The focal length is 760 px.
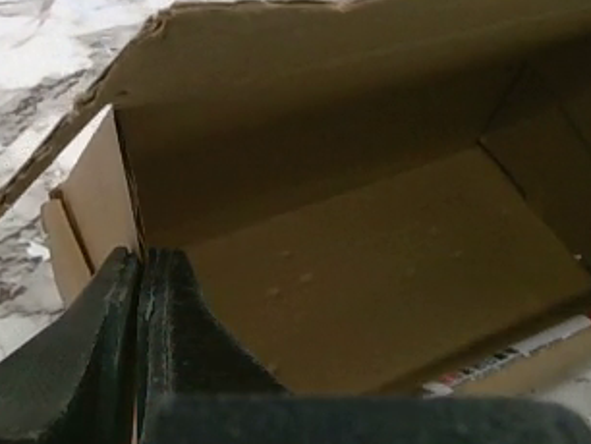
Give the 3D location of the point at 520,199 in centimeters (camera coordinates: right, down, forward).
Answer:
(8.2, -0.9, 29.4)

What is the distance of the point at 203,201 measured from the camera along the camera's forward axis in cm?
23.0

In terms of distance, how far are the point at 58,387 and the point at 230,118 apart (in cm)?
10.9

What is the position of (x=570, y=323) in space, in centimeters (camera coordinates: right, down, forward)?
(9.1, 3.4, 27.3)

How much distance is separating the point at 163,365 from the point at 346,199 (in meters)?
0.19

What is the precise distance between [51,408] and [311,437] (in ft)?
0.15

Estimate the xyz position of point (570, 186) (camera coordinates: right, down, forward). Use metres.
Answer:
(0.094, -0.013, 0.277)

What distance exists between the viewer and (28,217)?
253mm

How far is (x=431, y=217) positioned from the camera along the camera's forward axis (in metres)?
0.28

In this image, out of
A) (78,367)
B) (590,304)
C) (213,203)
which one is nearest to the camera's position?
(78,367)

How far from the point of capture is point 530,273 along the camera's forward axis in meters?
0.28

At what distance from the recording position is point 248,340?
0.785 feet

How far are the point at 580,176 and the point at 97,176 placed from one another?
0.18m

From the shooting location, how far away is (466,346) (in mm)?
261

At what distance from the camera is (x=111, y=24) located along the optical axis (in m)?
0.31

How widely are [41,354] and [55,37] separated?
24.1 cm

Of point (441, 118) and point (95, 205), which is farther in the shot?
point (441, 118)

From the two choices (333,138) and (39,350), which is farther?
(333,138)

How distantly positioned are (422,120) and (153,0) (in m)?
0.14

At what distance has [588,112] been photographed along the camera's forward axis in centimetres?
25.8

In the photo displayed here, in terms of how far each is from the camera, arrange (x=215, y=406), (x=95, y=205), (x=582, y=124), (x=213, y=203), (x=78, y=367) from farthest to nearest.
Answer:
(x=582, y=124), (x=213, y=203), (x=95, y=205), (x=78, y=367), (x=215, y=406)

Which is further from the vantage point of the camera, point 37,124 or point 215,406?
point 37,124

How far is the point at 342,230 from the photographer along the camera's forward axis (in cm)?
26.6
